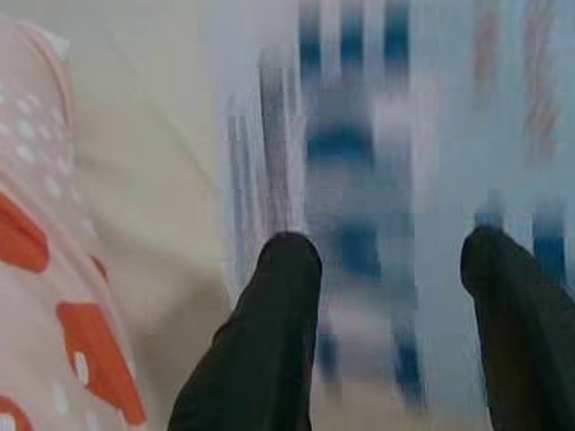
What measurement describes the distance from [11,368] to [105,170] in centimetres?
25.0

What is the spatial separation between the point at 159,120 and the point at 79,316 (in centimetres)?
24.8

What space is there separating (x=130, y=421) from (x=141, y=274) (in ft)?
0.396

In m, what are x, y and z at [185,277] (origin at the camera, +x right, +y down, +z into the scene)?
(-0.064, 0.039, 0.403)

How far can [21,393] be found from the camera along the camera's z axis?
0.851ft

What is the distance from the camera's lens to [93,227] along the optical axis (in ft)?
1.341

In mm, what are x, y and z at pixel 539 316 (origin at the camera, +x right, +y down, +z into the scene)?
(32, 13, 77)

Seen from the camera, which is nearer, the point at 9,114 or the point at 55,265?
the point at 55,265

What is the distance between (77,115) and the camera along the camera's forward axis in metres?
0.555

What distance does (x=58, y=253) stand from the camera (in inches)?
13.20

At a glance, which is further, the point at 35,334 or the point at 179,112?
the point at 179,112

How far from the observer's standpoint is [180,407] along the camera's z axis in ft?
0.234

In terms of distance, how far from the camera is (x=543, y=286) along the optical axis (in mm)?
82

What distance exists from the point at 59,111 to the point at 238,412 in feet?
1.556

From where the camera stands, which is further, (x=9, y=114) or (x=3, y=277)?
(x=9, y=114)

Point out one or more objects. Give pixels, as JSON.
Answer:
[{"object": "blurred cover", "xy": [537, 179]}]

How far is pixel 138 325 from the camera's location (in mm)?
383

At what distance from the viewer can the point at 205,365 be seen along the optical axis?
0.075 meters
